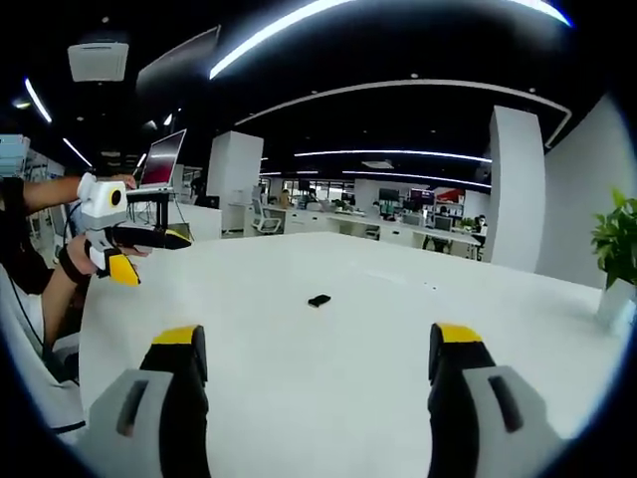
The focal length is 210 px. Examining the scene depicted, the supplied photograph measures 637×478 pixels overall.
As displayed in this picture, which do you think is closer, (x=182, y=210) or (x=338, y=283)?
(x=338, y=283)

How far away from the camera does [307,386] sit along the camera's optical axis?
0.522 ft

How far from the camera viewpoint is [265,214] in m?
3.525

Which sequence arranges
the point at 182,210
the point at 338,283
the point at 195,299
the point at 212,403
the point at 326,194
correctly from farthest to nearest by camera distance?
1. the point at 326,194
2. the point at 182,210
3. the point at 338,283
4. the point at 195,299
5. the point at 212,403

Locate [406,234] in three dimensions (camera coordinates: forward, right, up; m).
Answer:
(2.310, 1.040, 0.057)

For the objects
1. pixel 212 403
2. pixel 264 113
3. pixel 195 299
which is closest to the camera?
pixel 212 403

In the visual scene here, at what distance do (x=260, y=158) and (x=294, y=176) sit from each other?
1.052 metres

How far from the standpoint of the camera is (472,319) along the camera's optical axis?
0.913 ft

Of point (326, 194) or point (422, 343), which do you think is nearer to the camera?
point (422, 343)

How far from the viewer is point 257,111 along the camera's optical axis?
3463 mm

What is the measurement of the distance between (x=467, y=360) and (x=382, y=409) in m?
0.121

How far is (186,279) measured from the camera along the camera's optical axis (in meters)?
0.349

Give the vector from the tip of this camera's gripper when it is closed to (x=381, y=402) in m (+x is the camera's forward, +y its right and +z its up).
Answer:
(0.012, 0.046, -0.091)

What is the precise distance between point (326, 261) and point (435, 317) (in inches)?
13.99

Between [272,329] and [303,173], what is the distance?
5.500 metres

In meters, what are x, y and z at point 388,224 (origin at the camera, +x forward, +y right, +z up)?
(2.536, 0.891, 0.186)

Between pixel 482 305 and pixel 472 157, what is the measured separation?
4.548 meters

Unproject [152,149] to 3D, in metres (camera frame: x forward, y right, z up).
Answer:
(0.711, -0.798, 0.433)

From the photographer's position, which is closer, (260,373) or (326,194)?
(260,373)

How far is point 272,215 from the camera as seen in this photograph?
3.751 metres

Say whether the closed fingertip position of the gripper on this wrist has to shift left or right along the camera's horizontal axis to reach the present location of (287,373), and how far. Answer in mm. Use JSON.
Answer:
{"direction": "left", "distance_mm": 41}

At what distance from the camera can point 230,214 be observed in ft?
14.795

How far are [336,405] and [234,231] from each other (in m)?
4.859

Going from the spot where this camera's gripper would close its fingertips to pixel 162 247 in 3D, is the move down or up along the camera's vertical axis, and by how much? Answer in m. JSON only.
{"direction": "up", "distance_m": 0.042}

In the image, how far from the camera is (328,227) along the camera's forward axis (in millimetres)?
3012

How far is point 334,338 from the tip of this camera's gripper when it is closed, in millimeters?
132

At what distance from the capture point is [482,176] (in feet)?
13.096
